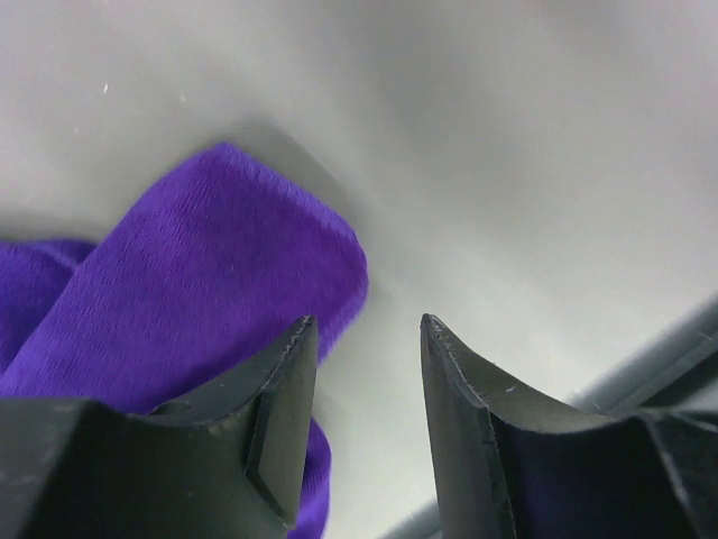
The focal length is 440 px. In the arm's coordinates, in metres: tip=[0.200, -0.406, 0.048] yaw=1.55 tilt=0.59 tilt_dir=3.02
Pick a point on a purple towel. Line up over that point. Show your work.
Purple towel: at (226, 253)
Where the gripper would land: (364, 305)
Gap right in the picture ≈ -0.048 m
Gap up in the picture ≈ 0.024 m
Picture right, in the arm's axes = (cos(yaw), sin(yaw)) = (cos(1.55), sin(1.55)) = (0.021, 1.000)
Picture up, in the arm's axes = (-sin(yaw), cos(yaw)) = (-1.000, 0.021)
Move = gap right × picture right + gap up × picture up = -0.048 × (0.021, 1.000) + 0.024 × (-1.000, 0.021) = (-0.025, -0.047) m
Target = tip + move = (0.200, -0.406) + (-0.025, -0.047) = (0.175, -0.453) m
Length of the move = √((-0.025)² + (-0.047)²) = 0.053 m
Already lined up (within 0.02 m)? 0.053 ≥ 0.02, so no
